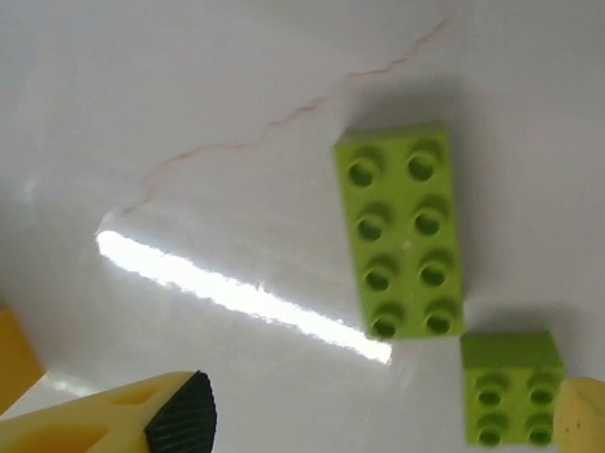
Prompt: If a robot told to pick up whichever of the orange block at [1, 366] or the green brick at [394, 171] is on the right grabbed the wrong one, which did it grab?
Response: The orange block

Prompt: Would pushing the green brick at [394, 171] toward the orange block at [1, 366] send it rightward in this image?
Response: No

